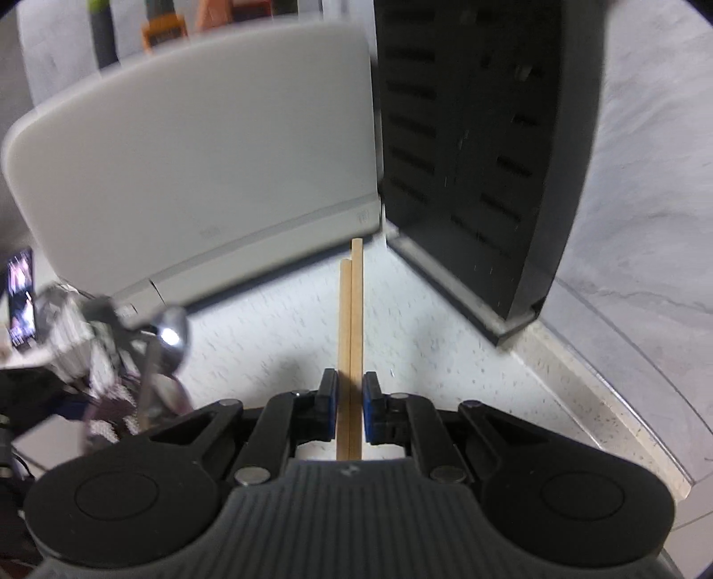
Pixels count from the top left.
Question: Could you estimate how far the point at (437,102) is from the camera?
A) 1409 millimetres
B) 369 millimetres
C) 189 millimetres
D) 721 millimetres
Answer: C

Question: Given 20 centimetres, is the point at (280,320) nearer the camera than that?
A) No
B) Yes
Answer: A

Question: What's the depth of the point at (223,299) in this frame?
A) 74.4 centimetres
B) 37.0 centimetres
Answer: B

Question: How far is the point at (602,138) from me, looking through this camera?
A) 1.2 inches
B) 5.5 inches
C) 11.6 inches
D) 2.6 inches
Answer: B

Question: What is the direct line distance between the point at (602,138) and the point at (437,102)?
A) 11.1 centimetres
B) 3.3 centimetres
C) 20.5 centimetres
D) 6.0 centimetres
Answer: A

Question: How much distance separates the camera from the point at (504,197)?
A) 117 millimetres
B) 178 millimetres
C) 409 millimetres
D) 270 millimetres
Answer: B

